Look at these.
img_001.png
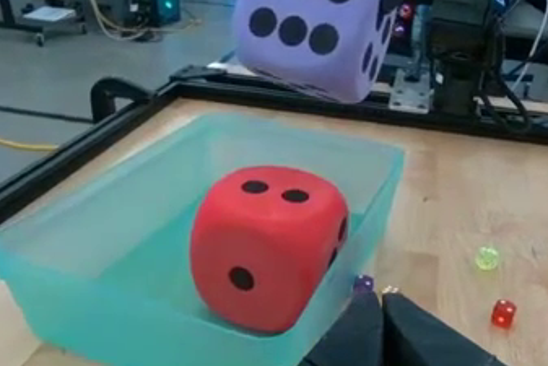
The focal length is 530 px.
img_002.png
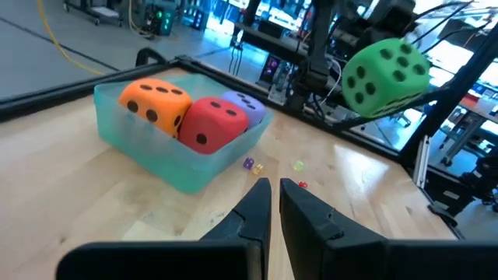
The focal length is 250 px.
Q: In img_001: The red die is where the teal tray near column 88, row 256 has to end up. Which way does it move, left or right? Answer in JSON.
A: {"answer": "right"}
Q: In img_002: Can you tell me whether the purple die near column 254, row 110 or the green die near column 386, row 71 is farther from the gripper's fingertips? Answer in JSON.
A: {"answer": "purple die"}
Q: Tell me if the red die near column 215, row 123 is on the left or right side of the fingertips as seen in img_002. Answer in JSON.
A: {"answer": "left"}
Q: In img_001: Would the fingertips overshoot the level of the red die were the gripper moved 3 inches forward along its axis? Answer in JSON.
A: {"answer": false}
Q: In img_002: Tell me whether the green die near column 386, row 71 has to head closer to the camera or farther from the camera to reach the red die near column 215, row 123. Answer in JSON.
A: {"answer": "farther"}
